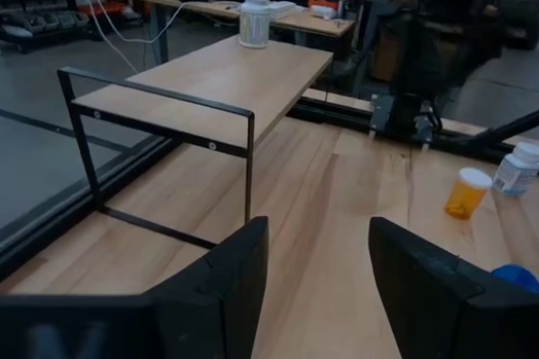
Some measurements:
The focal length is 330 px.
Q1. Suppose the picture is reflected across a vertical line. Would the cluttered worktable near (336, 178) then sit to the right or left of the white cap near (473, 177)?
(A) left
(B) right
A1. B

Q2. From the camera's view, is the claim 'the cluttered worktable is not left of the white cap near (473, 177)' mistaken?
(A) no
(B) yes
A2. B

